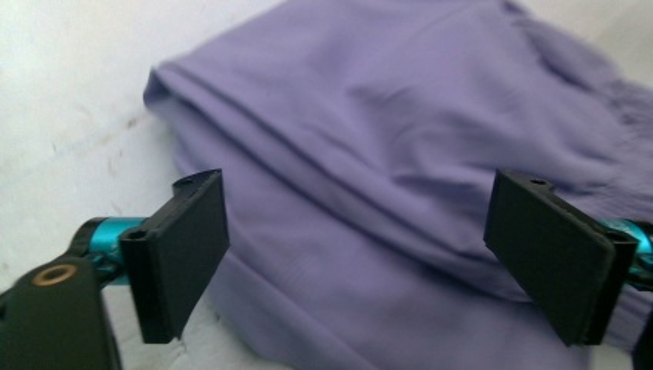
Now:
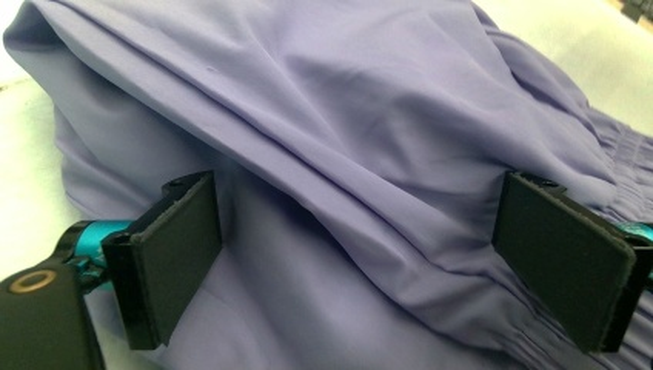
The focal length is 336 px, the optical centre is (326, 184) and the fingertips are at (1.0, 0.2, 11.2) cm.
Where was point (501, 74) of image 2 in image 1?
[525, 66]
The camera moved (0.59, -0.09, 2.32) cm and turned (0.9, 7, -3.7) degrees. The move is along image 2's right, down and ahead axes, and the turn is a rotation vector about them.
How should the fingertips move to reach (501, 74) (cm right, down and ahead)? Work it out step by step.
Same point in image 1: (525, 66)
Lens distortion: small, but there's too little parallax to triangulate reliably
Depth by eye ~ 14.5 cm
Right of the camera = (x - centre x) * depth / focal length = (501 - 326) * 14.5 / 336 = 7.6 cm
Down from the camera = (y - centre y) * depth / focal length = (74 - 184) * 14.5 / 336 = -4.7 cm
From the fingertips = (right, down, depth) - fingertips = (7.6, -4.7, 14.5) - (1.0, 0.2, 11.2) = (6.6, -4.9, 3.3) cm
Would the fingertips close on that exact spot? no
